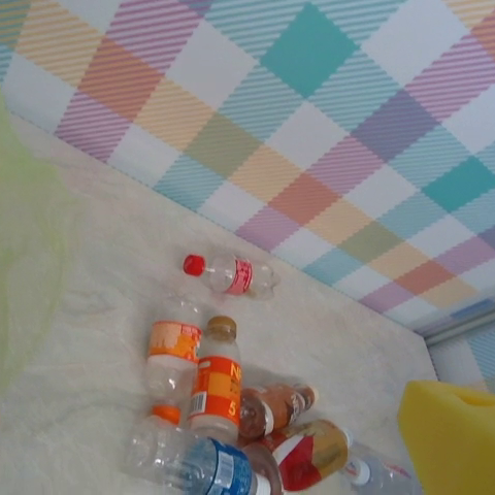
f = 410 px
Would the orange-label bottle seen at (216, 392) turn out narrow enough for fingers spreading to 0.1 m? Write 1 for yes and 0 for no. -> 1
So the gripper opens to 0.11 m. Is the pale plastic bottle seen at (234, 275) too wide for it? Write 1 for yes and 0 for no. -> 0
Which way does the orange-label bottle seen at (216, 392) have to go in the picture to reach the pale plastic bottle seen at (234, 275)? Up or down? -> up
